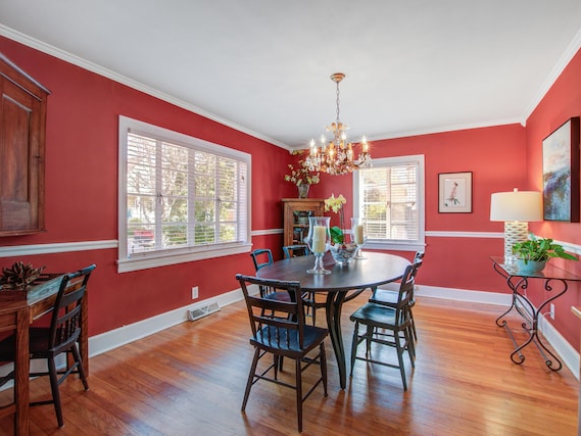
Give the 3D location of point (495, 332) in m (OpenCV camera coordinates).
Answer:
(2.12, 1.18, 3.04)

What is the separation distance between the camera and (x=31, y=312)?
1.55m

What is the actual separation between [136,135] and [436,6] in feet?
8.83

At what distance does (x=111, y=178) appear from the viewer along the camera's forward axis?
2.64 metres

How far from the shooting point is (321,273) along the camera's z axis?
2277mm

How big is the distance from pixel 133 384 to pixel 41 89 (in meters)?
2.24

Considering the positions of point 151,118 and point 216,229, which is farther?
point 216,229

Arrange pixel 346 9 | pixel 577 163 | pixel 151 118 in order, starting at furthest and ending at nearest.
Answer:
pixel 151 118 > pixel 577 163 > pixel 346 9

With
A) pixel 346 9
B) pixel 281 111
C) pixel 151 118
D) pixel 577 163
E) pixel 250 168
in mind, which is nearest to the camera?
pixel 346 9

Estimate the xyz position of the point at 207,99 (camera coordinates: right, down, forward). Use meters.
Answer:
(-0.93, -1.32, 3.23)

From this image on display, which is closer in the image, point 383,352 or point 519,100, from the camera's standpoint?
point 383,352

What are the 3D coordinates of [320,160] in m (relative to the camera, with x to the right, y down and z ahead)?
(0.28, -0.55, 2.81)

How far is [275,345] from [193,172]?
2379mm

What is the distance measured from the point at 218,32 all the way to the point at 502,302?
4.57 metres

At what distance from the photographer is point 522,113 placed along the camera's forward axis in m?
3.73

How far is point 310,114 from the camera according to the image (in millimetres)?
3750

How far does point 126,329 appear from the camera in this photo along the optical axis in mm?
2736

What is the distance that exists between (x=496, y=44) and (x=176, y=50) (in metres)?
2.47

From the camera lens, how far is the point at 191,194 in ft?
11.2

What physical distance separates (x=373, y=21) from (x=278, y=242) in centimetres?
366

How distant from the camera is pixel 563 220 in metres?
2.50

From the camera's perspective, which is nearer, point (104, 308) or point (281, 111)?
point (104, 308)

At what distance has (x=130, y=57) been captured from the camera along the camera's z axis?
7.83 feet
